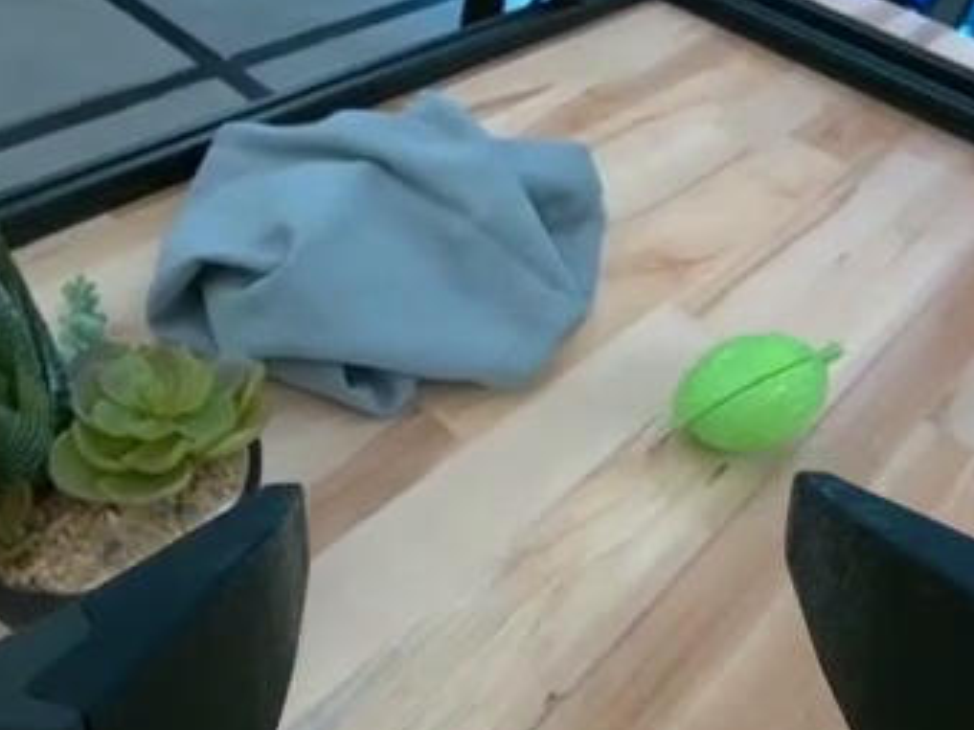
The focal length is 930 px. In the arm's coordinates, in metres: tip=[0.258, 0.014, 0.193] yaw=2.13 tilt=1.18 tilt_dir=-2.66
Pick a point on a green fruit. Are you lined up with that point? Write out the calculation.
Green fruit: pixel (751, 395)
Going straight down, the gripper lands: below the picture
Offset right in the picture: about 0.143 m
Offset up in the picture: about 0.206 m
Picture right, in the arm's axes = (cos(yaw), sin(yaw)) = (cos(2.13), sin(2.13)) = (-0.531, 0.848)
Picture up, in the arm's axes = (-sin(yaw), cos(yaw)) = (-0.848, -0.531)
Move = offset right * picture right + offset up * picture up = 0.143 * (-0.531, 0.848) + 0.206 * (-0.848, -0.531) = (-0.251, 0.012) m
New position = tip + move = (0.258, 0.014) + (-0.251, 0.012) = (0.007, 0.026) m
Distance to move = sqrt((-0.251)^2 + 0.012^2) = 0.251 m
Lined up (within 0.02 m)? 0.251 >= 0.02, so no
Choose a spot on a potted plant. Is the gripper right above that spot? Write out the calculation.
Potted plant: pixel (61, 446)
Going straight down, the gripper lands: below the picture
Offset right in the picture: about -0.104 m
Offset up in the picture: about 0.116 m
Picture right, in the arm's axes = (cos(yaw), sin(yaw)) = (cos(2.13), sin(2.13)) = (-0.531, 0.848)
Picture up, in the arm's axes = (-sin(yaw), cos(yaw)) = (-0.848, -0.531)
Move = offset right * picture right + offset up * picture up = -0.104 * (-0.531, 0.848) + 0.116 * (-0.848, -0.531) = (-0.043, -0.150) m
New position = tip + move = (0.258, 0.014) + (-0.043, -0.150) = (0.215, -0.136) m
Distance to move = sqrt((-0.043)^2 + (-0.150)^2) = 0.156 m
Lined up (within 0.02 m)? 0.156 >= 0.02, so no
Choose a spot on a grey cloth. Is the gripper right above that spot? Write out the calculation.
Grey cloth: pixel (380, 262)
Going straight down, the gripper lands: below the picture
Offset right in the picture: about -0.016 m
Offset up in the picture: about 0.248 m
Picture right, in the arm's axes = (cos(yaw), sin(yaw)) = (cos(2.13), sin(2.13)) = (-0.531, 0.848)
Picture up, in the arm's axes = (-sin(yaw), cos(yaw)) = (-0.848, -0.531)
Move = offset right * picture right + offset up * picture up = -0.016 * (-0.531, 0.848) + 0.248 * (-0.848, -0.531) = (-0.202, -0.145) m
New position = tip + move = (0.258, 0.014) + (-0.202, -0.145) = (0.056, -0.131) m
Distance to move = sqrt((-0.202)^2 + (-0.145)^2) = 0.249 m
Lined up (within 0.02 m)? 0.249 >= 0.02, so no
